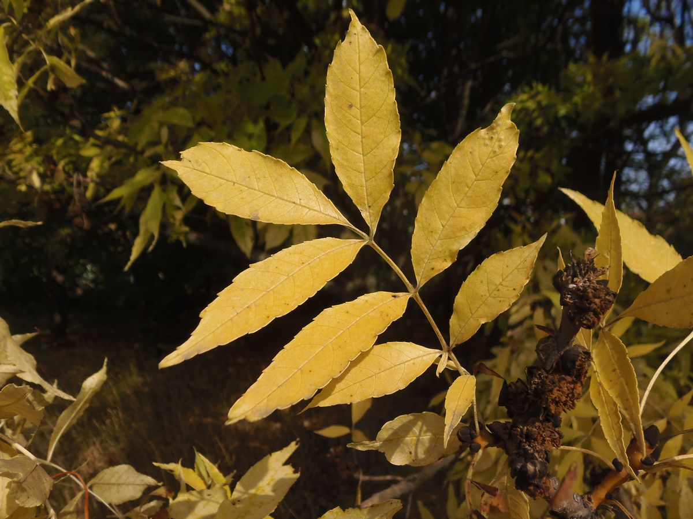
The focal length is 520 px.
The physical width of the yellow leaflet seen at (x=362, y=121) comes out to 26 millimeters.
In real life, the yellow leaflet seen at (x=362, y=121) is about 78 millimeters long.
